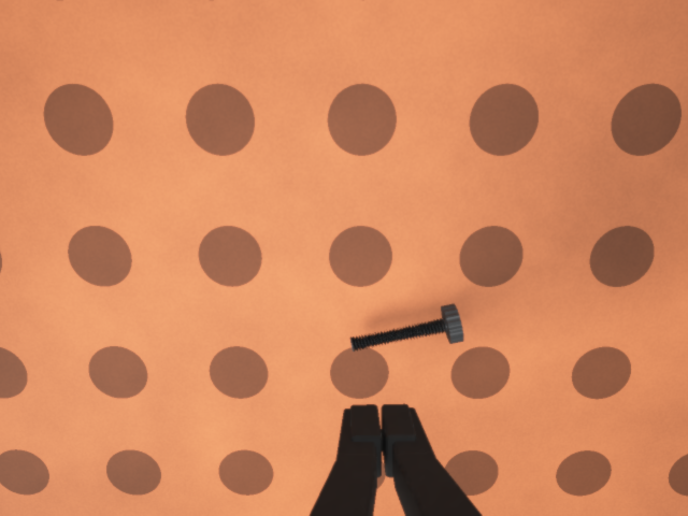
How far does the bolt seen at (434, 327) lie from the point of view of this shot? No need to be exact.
14 cm.
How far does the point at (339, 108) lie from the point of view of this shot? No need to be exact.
13 cm.
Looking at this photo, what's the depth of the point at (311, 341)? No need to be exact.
15 cm.
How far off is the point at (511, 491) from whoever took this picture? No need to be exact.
16 cm.
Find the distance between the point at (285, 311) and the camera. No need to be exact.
14 cm.
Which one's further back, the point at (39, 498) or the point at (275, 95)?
The point at (39, 498).
